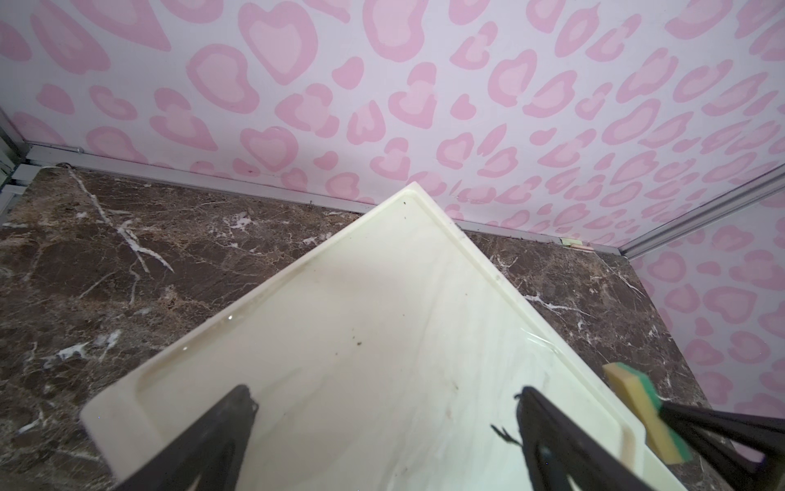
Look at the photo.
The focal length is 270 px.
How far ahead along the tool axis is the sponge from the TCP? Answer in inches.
4.8
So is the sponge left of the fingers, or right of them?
right
